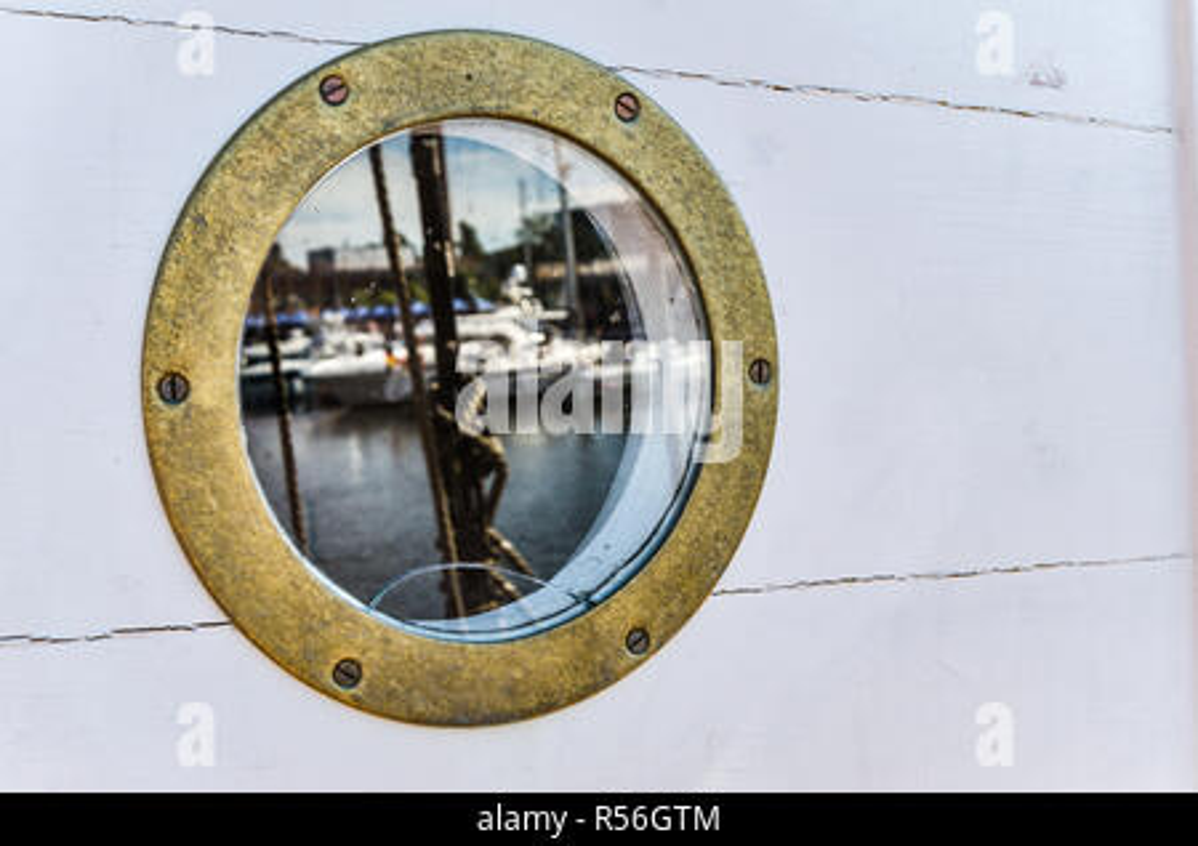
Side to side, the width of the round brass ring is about 287 mm.
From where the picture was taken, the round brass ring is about 752 mm away.
